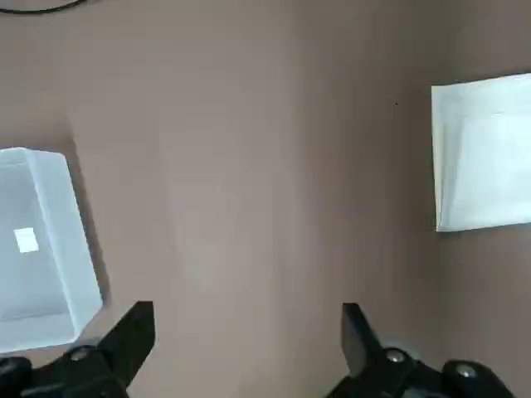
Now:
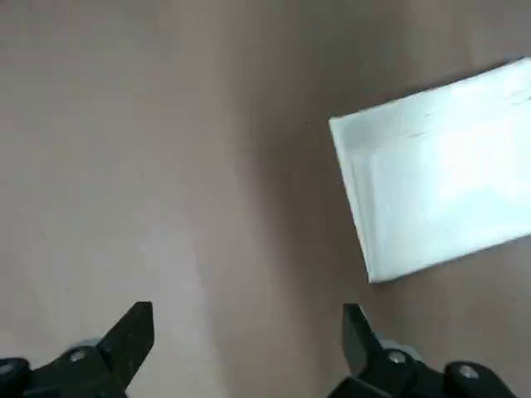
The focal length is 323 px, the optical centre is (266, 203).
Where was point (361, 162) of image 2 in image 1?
[455, 125]
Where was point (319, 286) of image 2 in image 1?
[398, 225]
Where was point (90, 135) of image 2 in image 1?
[240, 68]
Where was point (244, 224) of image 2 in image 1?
[347, 161]
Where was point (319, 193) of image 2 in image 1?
[414, 146]
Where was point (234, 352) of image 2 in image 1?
[317, 267]
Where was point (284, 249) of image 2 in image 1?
[375, 188]
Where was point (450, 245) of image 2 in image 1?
[519, 211]
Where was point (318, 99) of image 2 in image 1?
[429, 66]
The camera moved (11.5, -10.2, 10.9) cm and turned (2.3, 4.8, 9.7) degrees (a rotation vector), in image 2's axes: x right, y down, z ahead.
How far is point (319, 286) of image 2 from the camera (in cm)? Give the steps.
In image 1: (398, 225)
Lens distortion: small
Without the rotation = (398, 225) rotated by (-2.3, -4.8, -9.7) degrees = (371, 217)
Shift in y = 217 - 286 = -69 px
Pixels from centre = 217 - 203 = 14 px
Depth = (focal length × move down - pixels from centre × move ahead) / shift = (323 × (-10.2) - 14 × 10.9) / (-69) = (-3294.6 - 152.6) / (-69) = -3447.2 / (-69) = 50.0 cm
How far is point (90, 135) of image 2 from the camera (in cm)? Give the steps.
In image 1: (240, 68)
Lens distortion: small
Without the rotation = (240, 68) rotated by (-2.3, -4.8, -9.7) degrees = (192, 90)
Shift in x = 192 - 90 = 102 px
Pixels from centre = 192 - 266 = -74 px
Depth = (focal length × move right - pixels from centre × move ahead) / shift = (323 × 11.5 - (-74) × 10.9) / 102 = (3714.5 - (-806.6)) / 102 = 4521.1 / 102 = 44.3 cm
